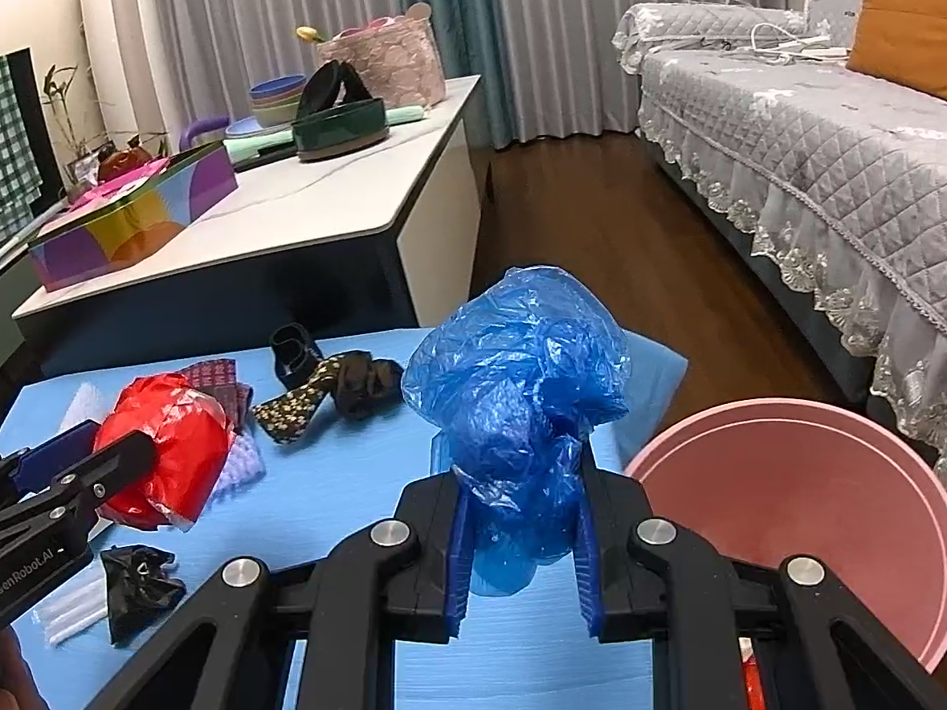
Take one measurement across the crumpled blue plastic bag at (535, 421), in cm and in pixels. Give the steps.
True span ≈ 4.3 cm
Opposite edges: (445, 458), (627, 384)
Apparent span = √((627 − 445)² + (458 − 384)²) = 196 px
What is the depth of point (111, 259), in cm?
39.8
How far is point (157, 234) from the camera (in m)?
0.426
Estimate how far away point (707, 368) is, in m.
0.786
